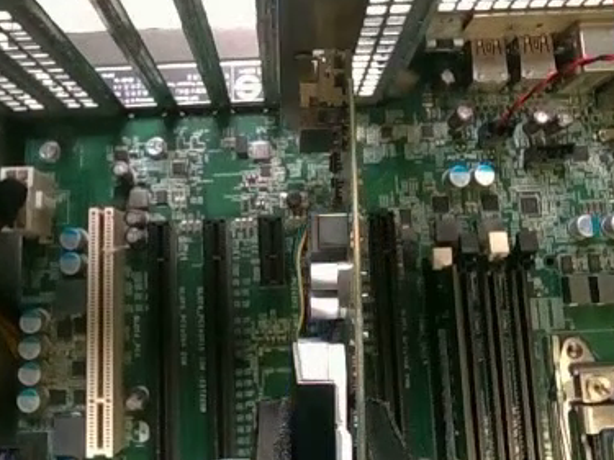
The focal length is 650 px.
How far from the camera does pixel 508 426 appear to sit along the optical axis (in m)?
0.237

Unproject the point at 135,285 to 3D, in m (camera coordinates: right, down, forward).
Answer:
(-0.064, 0.021, 0.240)

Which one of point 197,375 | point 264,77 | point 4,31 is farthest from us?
point 197,375

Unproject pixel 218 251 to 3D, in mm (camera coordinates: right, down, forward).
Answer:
(-33, 8, 236)

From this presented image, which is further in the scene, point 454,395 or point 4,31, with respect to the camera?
point 454,395

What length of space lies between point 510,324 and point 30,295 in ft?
0.583

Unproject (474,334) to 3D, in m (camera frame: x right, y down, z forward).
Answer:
(0.060, 0.037, 0.239)

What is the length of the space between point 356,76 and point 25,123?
130 millimetres

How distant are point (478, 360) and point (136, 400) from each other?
4.80 inches

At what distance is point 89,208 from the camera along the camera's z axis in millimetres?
243

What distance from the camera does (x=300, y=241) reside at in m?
0.243

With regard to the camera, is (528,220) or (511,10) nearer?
(511,10)

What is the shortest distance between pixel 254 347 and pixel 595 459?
125 millimetres

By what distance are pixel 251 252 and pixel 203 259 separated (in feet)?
0.059

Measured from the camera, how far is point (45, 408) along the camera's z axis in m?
0.233

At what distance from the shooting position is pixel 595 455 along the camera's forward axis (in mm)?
235

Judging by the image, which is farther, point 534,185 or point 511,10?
point 534,185

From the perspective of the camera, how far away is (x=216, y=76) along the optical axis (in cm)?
21.3

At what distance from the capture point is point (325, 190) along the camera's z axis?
24.7 centimetres

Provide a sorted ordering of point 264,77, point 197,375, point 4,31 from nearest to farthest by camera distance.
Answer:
point 4,31 → point 264,77 → point 197,375

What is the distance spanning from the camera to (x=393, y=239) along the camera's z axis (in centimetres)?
24.2

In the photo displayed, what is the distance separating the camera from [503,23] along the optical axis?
227mm

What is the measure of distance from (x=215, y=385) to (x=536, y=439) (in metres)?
0.115
